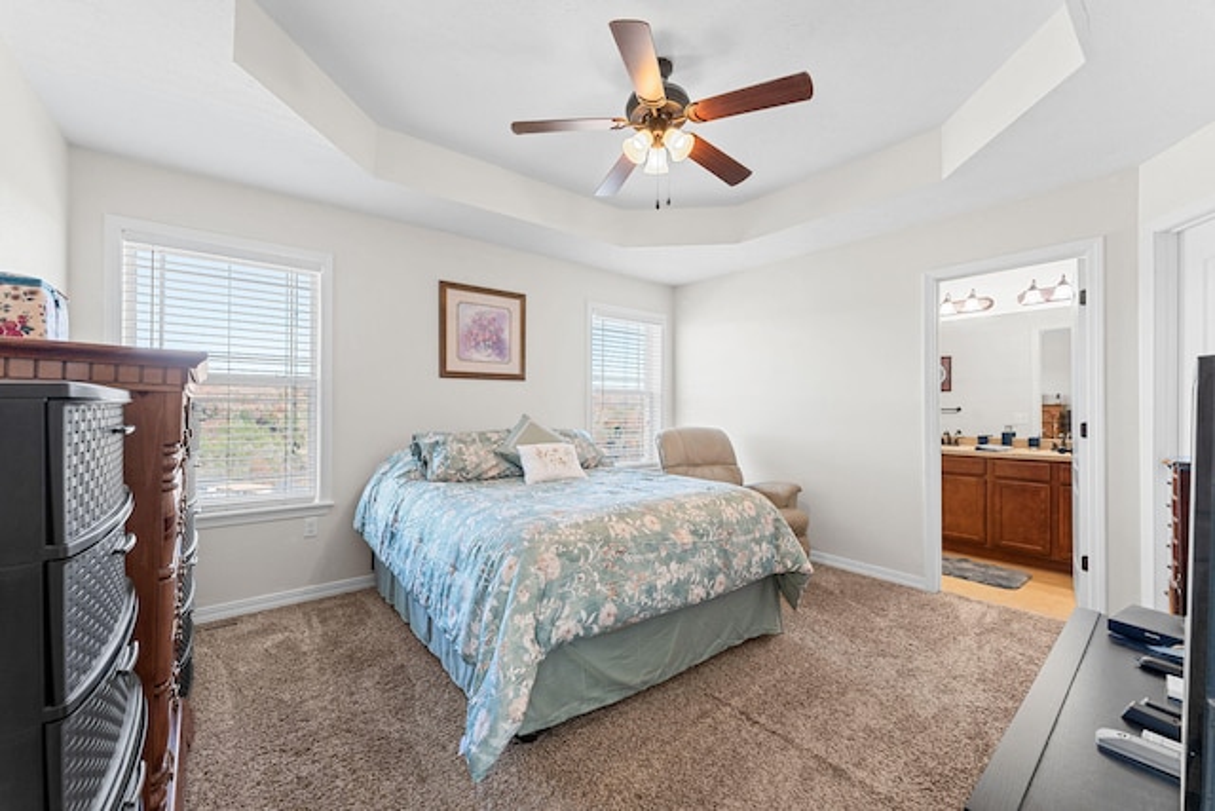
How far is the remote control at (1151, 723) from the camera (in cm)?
93.8
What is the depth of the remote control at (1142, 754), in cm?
85.3
